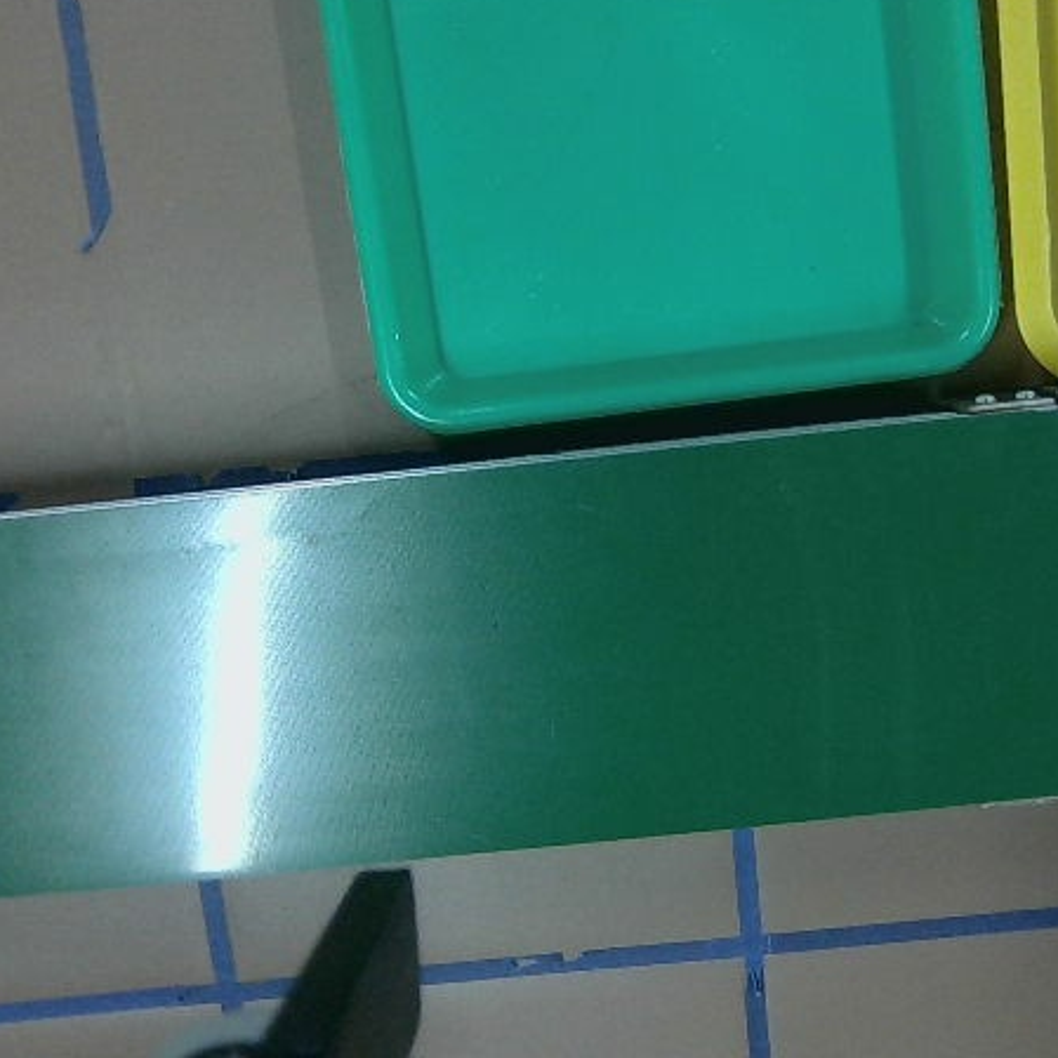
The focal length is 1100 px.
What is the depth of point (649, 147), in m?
0.452
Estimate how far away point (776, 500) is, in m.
0.405
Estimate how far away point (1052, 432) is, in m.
0.400
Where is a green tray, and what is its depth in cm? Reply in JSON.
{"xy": [672, 163], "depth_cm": 45.3}
